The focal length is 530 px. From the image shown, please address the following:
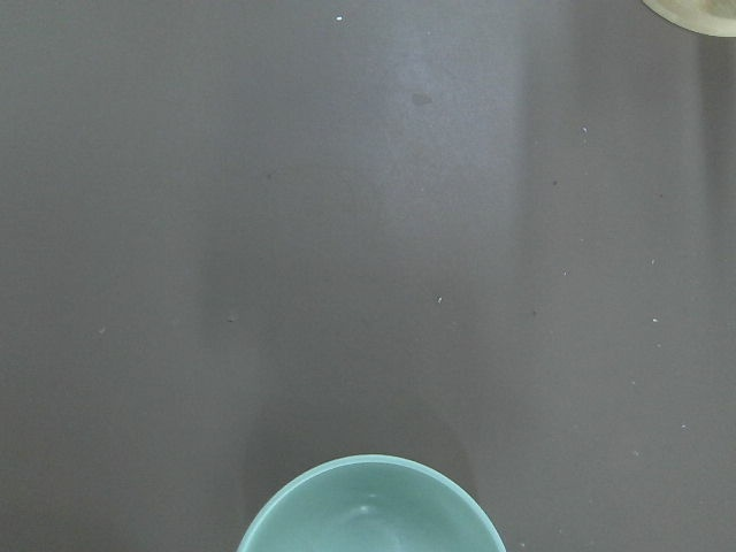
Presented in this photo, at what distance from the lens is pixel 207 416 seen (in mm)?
313

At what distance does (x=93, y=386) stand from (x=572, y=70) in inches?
14.48

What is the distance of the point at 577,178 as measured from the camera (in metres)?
0.35

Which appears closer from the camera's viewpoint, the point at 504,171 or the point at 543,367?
the point at 543,367

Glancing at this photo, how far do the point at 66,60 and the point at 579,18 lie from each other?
1.151 ft

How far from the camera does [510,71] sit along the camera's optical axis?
1.183 ft

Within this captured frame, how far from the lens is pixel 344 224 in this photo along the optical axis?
1.108 ft

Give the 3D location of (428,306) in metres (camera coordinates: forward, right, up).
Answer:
(0.329, 0.036, -0.020)

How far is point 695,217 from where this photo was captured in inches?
13.52

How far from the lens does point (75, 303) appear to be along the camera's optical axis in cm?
32.4

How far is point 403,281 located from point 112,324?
0.587 ft

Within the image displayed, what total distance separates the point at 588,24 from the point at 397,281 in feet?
0.74

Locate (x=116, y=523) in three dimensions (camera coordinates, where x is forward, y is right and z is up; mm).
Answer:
(301, -143, -142)

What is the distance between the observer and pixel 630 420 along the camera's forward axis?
31.8 cm

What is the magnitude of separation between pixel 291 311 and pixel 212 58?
180 mm

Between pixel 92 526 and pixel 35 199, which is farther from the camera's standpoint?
pixel 35 199

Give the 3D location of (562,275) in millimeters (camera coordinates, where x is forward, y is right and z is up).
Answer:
(334, 122, -1)

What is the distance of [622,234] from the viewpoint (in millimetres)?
340

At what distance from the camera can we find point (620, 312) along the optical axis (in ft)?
1.08

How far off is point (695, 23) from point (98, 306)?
43.9cm

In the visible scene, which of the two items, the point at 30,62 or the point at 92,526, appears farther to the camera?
the point at 30,62
